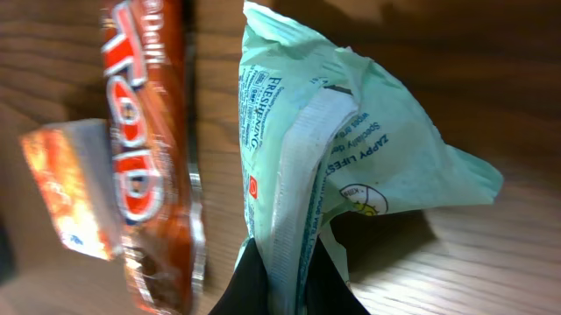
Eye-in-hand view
[request] What's the camera depth reading for the point at 493,299? Answer in centimeters.
[reply] 9.3
[request] What's the camera depth reading for the point at 399,246? Answer in centimeters.
[reply] 10.3
[request] What's the camera depth reading for the point at 429,251? Answer in centimeters.
[reply] 9.9
[request] What's the camera depth reading for the point at 343,179? Answer in centimeters.
[reply] 8.2
[request] What's the camera depth reading for the point at 510,213? Answer in centimeters.
[reply] 8.4
[request] What's the camera depth reading for the point at 498,39? Answer in centimeters.
[reply] 7.6
[request] Camera-to-point at 425,216 range? Answer in centimeters.
[reply] 9.6
